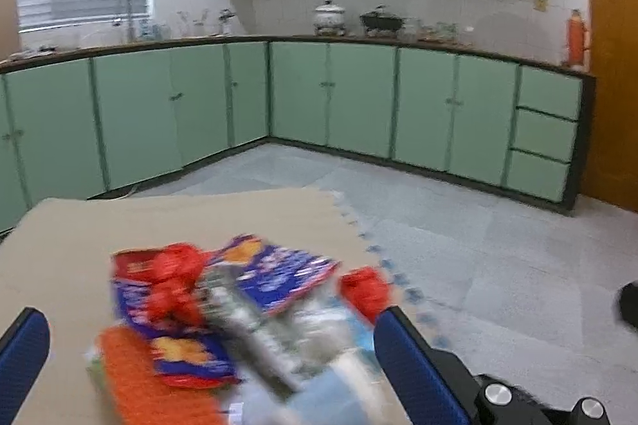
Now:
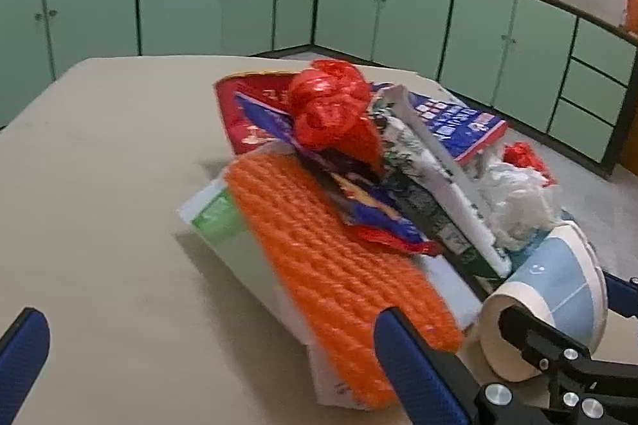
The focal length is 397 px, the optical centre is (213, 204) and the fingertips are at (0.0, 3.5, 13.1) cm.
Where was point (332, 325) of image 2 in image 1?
out of view
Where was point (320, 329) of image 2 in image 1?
out of view
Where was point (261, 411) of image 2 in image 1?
out of view
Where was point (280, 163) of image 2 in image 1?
[125, 334]
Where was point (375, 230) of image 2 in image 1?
[176, 377]
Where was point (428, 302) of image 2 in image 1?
[204, 419]
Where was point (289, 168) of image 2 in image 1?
[131, 337]
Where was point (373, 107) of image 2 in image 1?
[201, 281]
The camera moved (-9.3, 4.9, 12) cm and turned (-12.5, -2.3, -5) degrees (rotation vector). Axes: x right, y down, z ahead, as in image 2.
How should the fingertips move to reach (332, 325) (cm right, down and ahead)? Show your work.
Same point in image 1: out of view, so can't triangulate
Estimated depth: about 13.1 cm
Right of the camera: about 4.2 cm
Down from the camera: about 4.3 cm
From the fingertips = (right, down, depth) - fingertips = (4.2, 4.3, 13.1) - (0.0, 3.5, 13.1) = (4.2, 0.8, 0.0) cm
Would closing now pinch that exact spot? maybe
